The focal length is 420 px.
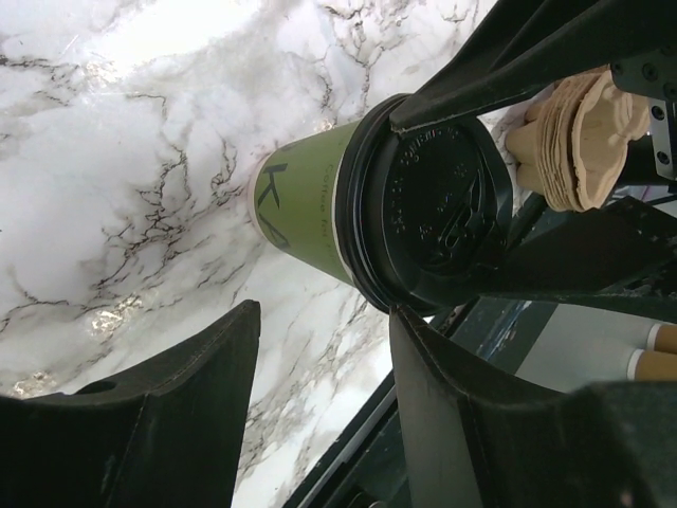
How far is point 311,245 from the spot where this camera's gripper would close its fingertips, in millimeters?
37

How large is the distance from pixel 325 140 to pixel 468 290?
89 mm

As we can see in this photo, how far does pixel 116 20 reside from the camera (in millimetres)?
186

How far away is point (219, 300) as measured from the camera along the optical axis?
0.237 m

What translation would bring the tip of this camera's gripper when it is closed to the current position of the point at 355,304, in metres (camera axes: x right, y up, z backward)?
(0.017, -0.014, -0.153)

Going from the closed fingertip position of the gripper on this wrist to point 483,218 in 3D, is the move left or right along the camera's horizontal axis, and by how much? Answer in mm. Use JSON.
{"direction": "right", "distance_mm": 67}

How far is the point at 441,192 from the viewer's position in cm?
16.0

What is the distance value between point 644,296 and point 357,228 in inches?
4.07

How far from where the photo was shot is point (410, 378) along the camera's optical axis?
0.104 meters

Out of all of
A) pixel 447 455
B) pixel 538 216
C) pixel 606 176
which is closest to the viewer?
pixel 447 455

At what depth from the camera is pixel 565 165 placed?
0.336m

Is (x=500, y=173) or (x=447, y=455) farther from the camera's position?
(x=500, y=173)

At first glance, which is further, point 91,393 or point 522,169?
point 522,169

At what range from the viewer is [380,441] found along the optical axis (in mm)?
344

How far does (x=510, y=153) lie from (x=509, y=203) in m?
0.241

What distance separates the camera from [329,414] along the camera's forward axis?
11.92 inches

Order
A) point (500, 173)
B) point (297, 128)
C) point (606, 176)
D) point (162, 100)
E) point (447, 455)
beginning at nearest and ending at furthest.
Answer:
point (447, 455) → point (500, 173) → point (162, 100) → point (297, 128) → point (606, 176)

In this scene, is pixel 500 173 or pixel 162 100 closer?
pixel 500 173

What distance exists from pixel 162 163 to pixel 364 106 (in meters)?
0.140

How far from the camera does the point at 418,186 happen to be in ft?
0.499

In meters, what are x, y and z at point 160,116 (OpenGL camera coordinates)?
(-0.089, 0.070, -0.203)

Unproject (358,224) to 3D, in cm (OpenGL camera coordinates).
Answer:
(0.6, 1.2, -14.4)

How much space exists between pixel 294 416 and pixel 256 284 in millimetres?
100

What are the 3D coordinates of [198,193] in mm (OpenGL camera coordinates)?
(-76, 35, -220)

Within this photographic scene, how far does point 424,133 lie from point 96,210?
0.499 ft

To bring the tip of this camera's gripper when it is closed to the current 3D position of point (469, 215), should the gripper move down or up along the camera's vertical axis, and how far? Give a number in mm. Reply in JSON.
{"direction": "up", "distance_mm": 37}

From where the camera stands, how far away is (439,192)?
0.522ft
